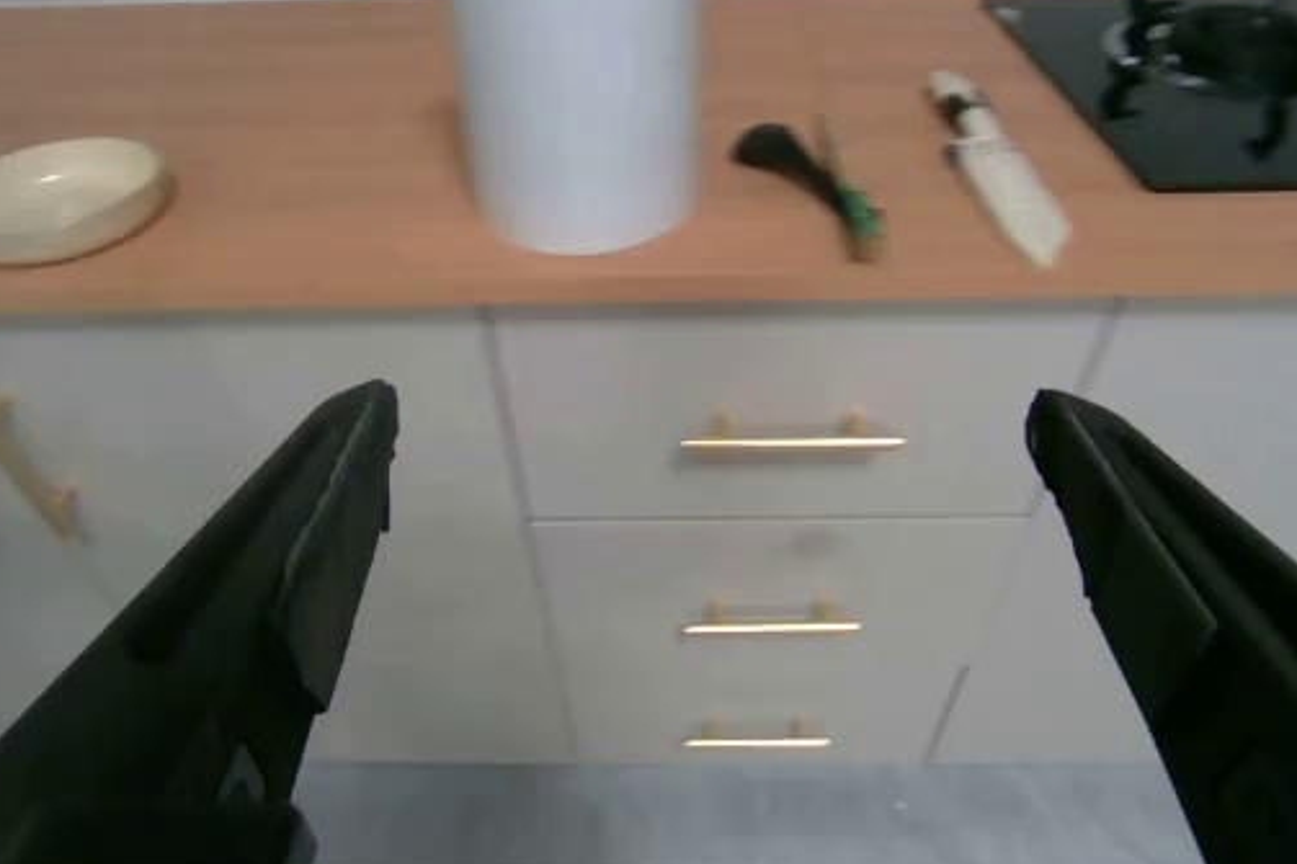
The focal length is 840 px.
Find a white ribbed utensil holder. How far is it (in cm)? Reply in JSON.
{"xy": [571, 104], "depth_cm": 45.7}
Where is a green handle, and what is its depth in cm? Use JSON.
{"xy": [862, 215], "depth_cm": 51.8}
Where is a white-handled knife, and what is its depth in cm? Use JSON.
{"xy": [999, 168], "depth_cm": 55.0}
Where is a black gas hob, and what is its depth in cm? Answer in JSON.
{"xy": [1254, 73], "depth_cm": 65.1}
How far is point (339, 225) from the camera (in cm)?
55.5
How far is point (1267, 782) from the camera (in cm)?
7.8
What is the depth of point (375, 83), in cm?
74.0
